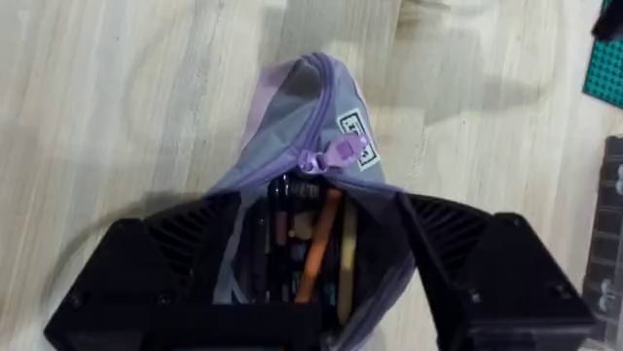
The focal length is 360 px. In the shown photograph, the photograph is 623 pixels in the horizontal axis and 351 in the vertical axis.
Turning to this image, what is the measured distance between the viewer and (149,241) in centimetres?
15.3

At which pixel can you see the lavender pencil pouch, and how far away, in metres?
(293,175), 0.211 metres

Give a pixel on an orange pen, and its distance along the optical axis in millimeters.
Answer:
[316,248], 220 millimeters

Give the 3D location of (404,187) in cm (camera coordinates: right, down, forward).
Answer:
(7.3, 1.4, 29.5)

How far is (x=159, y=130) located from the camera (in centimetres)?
25.6

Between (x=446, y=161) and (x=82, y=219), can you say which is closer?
(x=82, y=219)

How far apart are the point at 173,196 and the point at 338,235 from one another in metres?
0.123

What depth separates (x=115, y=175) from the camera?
0.249m

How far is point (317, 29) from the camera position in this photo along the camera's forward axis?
0.281 m

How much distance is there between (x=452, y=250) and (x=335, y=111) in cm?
9.5

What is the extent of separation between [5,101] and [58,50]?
0.048 metres

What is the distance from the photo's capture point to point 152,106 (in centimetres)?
25.5

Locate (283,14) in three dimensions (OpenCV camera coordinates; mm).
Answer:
(-25, -121, 276)

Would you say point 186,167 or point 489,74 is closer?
point 186,167

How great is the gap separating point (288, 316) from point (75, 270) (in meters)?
0.208

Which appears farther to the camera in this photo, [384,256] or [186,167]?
[186,167]

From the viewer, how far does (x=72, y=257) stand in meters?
0.243

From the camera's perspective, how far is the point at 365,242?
218mm

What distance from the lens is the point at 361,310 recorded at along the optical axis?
0.679 feet
